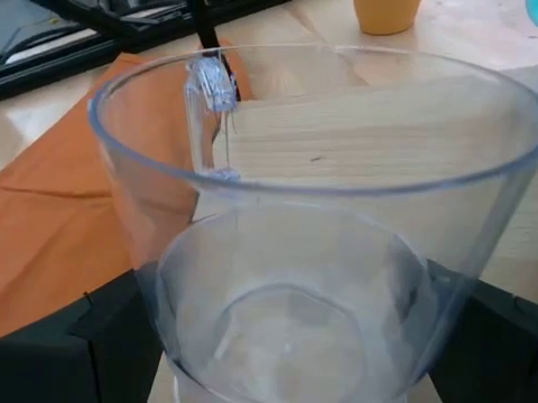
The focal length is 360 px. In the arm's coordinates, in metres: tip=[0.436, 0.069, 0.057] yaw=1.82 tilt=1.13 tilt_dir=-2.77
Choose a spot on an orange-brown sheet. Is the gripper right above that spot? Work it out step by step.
Orange-brown sheet: at (31, 247)
Going straight down, the gripper lands at: (310, 345)
Offset right in the image: about -0.174 m
Offset up in the image: about 0.080 m
Image right, in the arm's axes = (cos(yaw), sin(yaw)) = (cos(1.82), sin(1.82)) = (-0.247, 0.969)
Image up, in the arm's axes = (-sin(yaw), cos(yaw)) = (-0.969, -0.247)
Move = offset right * image right + offset up * image up = -0.174 * (-0.247, 0.969) + 0.080 * (-0.969, -0.247) = (-0.035, -0.188) m
New position = tip + move = (0.436, 0.069) + (-0.035, -0.188) = (0.401, -0.119) m
Length of the move = sqrt((-0.035)^2 + (-0.188)^2) = 0.191 m
Lined up (within 0.02 m)? 0.191 >= 0.02, so no
